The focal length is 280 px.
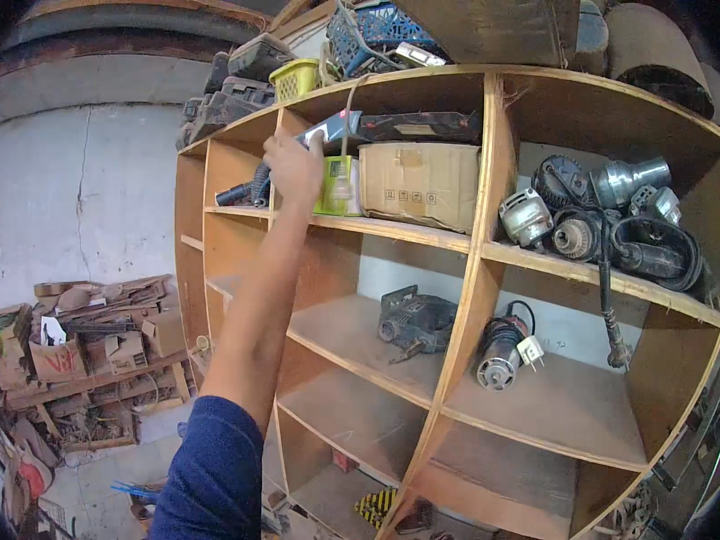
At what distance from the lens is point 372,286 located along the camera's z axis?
0.755m

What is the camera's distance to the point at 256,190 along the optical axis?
0.677 metres

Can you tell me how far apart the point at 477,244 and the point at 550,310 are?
37.9 cm

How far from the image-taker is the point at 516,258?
0.892 ft

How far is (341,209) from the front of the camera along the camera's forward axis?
0.515m

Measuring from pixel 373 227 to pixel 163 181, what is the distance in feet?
7.931

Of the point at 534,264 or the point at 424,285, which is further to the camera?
the point at 424,285

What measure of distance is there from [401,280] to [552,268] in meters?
0.480

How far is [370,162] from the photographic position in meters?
0.453

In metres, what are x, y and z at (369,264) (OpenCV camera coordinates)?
(0.026, -0.016, 0.764)

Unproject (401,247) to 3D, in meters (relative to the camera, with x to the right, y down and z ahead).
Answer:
(0.108, -0.057, 0.705)

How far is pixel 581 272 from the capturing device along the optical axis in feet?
0.739

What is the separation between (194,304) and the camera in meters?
1.085

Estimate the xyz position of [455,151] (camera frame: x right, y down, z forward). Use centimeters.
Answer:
(14.0, -17.3, 36.0)

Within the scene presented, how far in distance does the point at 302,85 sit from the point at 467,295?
50.8 cm

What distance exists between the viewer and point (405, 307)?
1.751 ft

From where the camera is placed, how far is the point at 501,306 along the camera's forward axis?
55.5 centimetres

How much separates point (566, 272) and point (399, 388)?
0.294m

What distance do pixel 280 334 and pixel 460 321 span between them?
0.709ft
